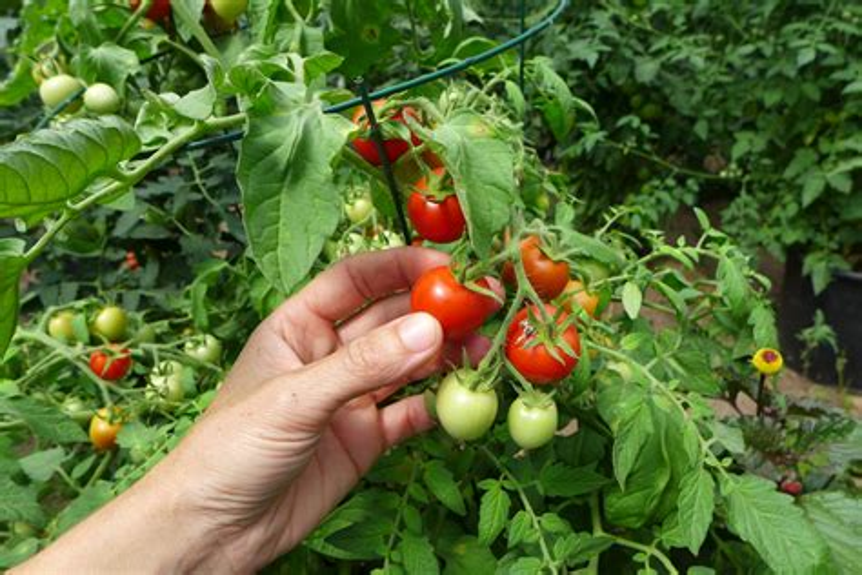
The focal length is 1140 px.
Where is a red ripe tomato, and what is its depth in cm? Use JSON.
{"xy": [451, 302], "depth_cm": 53.4}
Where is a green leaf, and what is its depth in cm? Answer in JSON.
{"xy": [290, 188], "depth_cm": 48.6}
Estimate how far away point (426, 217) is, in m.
0.54
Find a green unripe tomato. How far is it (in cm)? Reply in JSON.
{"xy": [464, 408], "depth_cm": 54.3}
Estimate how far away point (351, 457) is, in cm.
67.4
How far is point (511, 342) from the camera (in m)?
0.54
